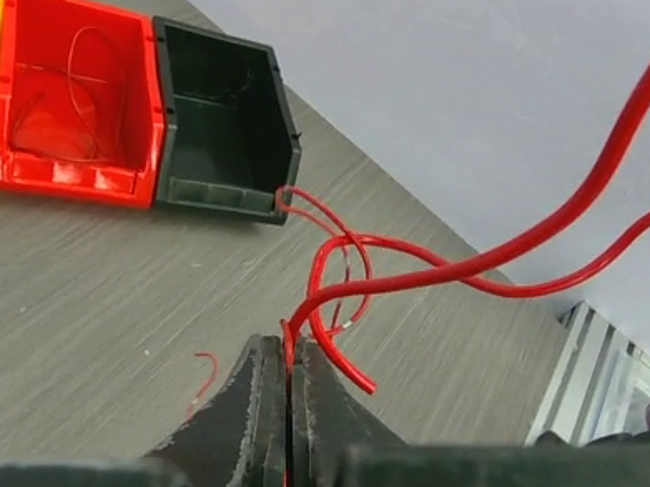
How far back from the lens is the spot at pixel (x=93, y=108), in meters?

0.598 m

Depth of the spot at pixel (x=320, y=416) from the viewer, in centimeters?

9.5 cm

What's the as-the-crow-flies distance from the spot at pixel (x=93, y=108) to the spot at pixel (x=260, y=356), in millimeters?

532 mm

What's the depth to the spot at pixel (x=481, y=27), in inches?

26.5 in

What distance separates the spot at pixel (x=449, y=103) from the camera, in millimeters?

726 mm

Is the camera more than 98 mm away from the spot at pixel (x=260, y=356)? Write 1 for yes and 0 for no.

1

